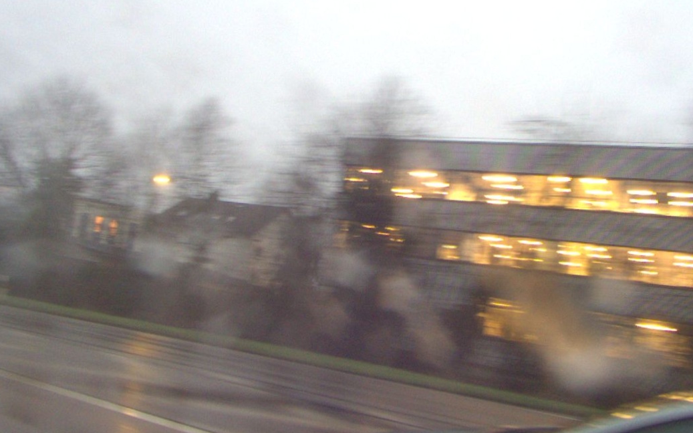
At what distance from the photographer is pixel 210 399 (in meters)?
9.18

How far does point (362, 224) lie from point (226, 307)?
683 centimetres

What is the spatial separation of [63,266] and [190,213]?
6562mm

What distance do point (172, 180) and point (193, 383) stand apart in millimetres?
18834

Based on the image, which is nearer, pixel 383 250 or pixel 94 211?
pixel 383 250

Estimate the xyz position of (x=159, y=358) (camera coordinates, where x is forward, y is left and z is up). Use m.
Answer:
(13.31, 3.85, -2.80)

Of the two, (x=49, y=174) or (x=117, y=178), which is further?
(x=49, y=174)

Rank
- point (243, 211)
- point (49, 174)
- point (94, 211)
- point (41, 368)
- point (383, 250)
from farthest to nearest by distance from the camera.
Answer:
1. point (49, 174)
2. point (94, 211)
3. point (243, 211)
4. point (383, 250)
5. point (41, 368)

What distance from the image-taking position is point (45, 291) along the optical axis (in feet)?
101

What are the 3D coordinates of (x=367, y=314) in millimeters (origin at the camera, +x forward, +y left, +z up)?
(21332, -683, -3080)

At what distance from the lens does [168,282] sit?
2790cm

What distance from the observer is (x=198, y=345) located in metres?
17.5

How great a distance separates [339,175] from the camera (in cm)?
2192

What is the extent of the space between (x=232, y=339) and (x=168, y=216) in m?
9.60

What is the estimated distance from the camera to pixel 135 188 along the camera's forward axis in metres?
29.7

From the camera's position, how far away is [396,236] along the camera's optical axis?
86.7 feet

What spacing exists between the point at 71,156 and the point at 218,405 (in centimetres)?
2773

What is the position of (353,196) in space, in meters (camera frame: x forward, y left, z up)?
(26.28, -0.24, 0.73)

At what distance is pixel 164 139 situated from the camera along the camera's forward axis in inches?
1228

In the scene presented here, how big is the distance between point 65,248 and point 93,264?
2067 mm

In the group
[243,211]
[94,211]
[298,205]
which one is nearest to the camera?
[243,211]

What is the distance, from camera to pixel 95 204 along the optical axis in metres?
31.0

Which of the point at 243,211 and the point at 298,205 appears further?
the point at 298,205
